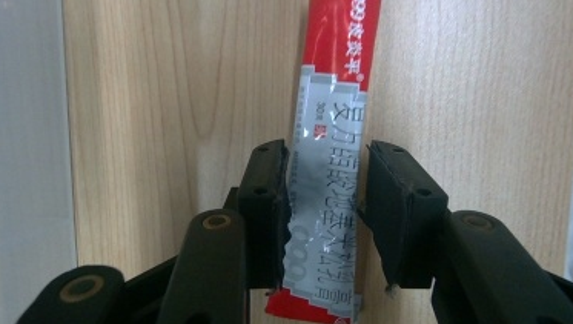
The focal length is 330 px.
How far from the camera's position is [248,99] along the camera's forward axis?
0.391 feet

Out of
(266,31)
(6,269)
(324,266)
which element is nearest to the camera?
(324,266)

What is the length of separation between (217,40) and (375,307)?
11.3 cm

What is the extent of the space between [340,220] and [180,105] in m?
0.07

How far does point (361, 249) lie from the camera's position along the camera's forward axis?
11.5cm

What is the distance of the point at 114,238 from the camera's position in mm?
134

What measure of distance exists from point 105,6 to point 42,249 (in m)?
0.10

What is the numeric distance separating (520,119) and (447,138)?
24 millimetres

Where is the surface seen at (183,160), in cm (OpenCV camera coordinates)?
(-3.8, -0.1, 12.6)

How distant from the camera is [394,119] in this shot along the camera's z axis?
113 mm

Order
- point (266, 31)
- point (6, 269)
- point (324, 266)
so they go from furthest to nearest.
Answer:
1. point (6, 269)
2. point (266, 31)
3. point (324, 266)

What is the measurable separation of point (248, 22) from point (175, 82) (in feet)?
0.11

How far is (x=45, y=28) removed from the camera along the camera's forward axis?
0.413 ft

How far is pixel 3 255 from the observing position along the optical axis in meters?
0.14

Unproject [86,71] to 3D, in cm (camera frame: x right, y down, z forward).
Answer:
(-7.5, -3.4, 12.6)

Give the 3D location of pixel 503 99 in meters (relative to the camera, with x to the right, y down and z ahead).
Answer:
(0.071, -0.021, 0.107)

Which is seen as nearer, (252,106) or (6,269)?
(252,106)

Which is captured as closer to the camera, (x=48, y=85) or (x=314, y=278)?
(x=314, y=278)

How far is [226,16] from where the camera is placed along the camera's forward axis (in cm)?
11.7

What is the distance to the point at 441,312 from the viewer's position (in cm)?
7.0

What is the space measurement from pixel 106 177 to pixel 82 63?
0.04 meters

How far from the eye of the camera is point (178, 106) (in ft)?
0.40

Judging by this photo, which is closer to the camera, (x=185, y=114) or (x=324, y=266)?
(x=324, y=266)
